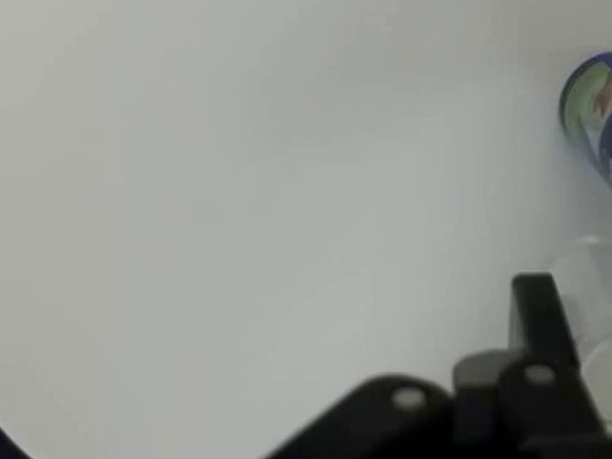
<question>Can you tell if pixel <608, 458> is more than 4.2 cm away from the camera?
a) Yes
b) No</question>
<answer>a</answer>
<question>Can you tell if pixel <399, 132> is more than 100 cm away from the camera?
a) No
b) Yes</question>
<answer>a</answer>
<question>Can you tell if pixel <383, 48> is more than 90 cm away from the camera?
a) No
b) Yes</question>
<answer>a</answer>
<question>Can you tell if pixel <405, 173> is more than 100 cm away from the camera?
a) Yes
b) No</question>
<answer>b</answer>
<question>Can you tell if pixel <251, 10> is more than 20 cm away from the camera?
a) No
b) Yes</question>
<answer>b</answer>
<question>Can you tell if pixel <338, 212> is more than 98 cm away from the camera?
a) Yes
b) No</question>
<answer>b</answer>
